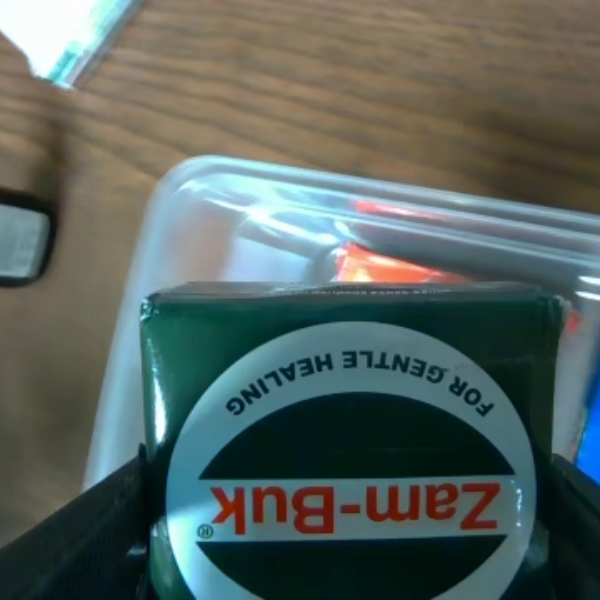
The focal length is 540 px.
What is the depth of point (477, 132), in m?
0.224
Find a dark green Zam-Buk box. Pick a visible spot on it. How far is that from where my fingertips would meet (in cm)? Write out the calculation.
Where the fingertips would meet: pixel (350, 496), depth ≈ 9.5 cm
Dark green Zam-Buk box: pixel (350, 399), depth ≈ 7.7 cm
Ahead = object depth − fingertip depth = 7.7 − 9.5 = -1.8 cm
Right of the fingertips ≈ 0.0 cm
Down from the fingertips ≈ -2.1 cm
Distance = √(ahead² + right² + down²) = √((-1.8)² + 0.0² + (-2.1)²) = 2.8 cm
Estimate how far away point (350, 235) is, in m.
0.238
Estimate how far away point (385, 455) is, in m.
0.078
